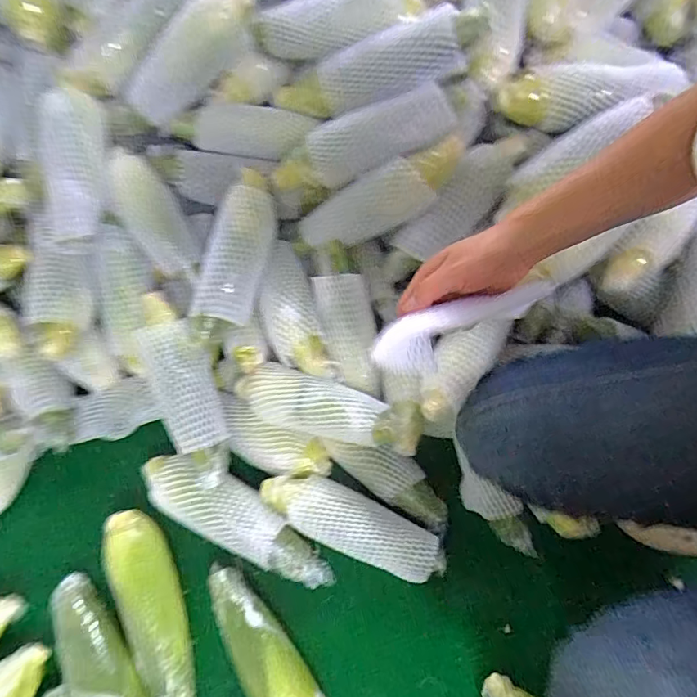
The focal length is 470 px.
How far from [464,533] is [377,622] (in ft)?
0.513

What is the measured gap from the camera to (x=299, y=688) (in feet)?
1.584

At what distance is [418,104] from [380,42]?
86mm

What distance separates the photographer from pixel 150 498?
59.4 centimetres

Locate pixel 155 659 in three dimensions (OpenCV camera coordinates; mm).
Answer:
(-206, 332, 497)

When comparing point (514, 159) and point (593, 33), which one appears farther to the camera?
point (593, 33)

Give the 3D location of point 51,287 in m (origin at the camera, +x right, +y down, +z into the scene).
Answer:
(-0.375, -0.077, 0.587)

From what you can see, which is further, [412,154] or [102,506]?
[102,506]

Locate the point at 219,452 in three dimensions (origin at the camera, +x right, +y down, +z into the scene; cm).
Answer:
(-15.9, 12.9, 57.6)

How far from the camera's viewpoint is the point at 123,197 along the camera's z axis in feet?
2.013

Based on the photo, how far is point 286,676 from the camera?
1.593 ft

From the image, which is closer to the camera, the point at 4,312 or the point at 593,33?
the point at 4,312

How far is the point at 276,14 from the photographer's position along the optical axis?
0.611 m

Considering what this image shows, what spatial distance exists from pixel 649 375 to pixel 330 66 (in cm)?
51.9

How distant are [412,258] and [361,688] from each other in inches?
20.56

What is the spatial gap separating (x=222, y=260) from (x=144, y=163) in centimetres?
19.1

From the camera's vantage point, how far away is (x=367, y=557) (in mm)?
558

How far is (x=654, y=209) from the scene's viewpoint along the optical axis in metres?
0.396

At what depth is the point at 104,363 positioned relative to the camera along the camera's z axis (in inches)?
25.75

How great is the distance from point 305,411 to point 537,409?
0.963ft

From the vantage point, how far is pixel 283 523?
577 millimetres
